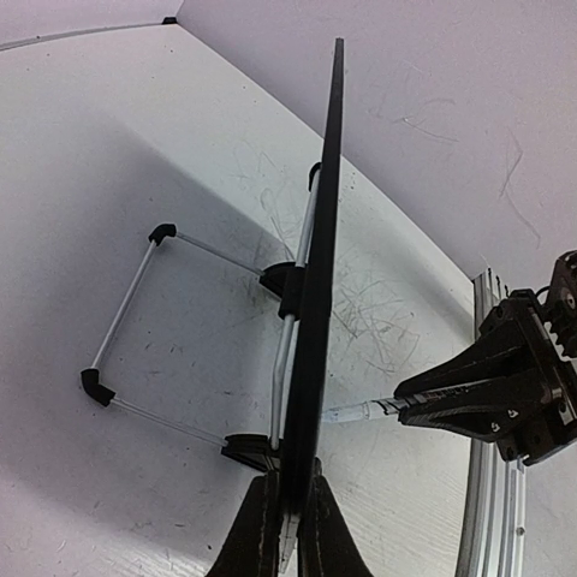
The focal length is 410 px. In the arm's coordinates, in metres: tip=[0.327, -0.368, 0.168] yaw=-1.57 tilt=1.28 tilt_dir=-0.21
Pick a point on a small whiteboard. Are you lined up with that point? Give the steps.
Small whiteboard: at (326, 241)
Where the gripper would land if lowered vertically: (135, 536)
Error right in the picture ≈ -0.017 m (measured parallel to the ground, though from here the point appears right of the landing spot)
Error up in the picture ≈ 0.045 m
Picture right, in the arm's axes = (cos(yaw), sin(yaw)) = (cos(-1.57), sin(-1.57)) = (0.001, -1.000)
Picture up, in the arm's axes = (-sin(yaw), cos(yaw)) = (1.000, 0.001)
Move = error right * picture right + error up * picture up = -0.017 * (0.001, -1.000) + 0.045 * (1.000, 0.001) = (0.045, 0.017) m
Goal = tip + move = (0.327, -0.368) + (0.045, 0.017) = (0.372, -0.351) m
Length of the move = sqrt(0.045^2 + 0.017^2) = 0.048 m
Lined up (within 0.02 m)? 0.048 >= 0.02, so no
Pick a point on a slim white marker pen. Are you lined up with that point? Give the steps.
Slim white marker pen: at (362, 412)
Where the gripper would land if lowered vertically: (135, 536)
Error right in the picture ≈ 0.084 m
Error up in the picture ≈ 0.067 m
Picture right, in the arm's axes = (cos(yaw), sin(yaw)) = (cos(-1.57), sin(-1.57)) = (0.001, -1.000)
Picture up, in the arm's axes = (-sin(yaw), cos(yaw)) = (1.000, 0.001)
Move = error right * picture right + error up * picture up = 0.084 * (0.001, -1.000) + 0.067 * (1.000, 0.001) = (0.067, -0.084) m
Goal = tip + move = (0.327, -0.368) + (0.067, -0.084) = (0.394, -0.452) m
Length of the move = sqrt(0.067^2 + (-0.084)^2) = 0.107 m
Lined up (within 0.02 m)? 0.107 >= 0.02, so no
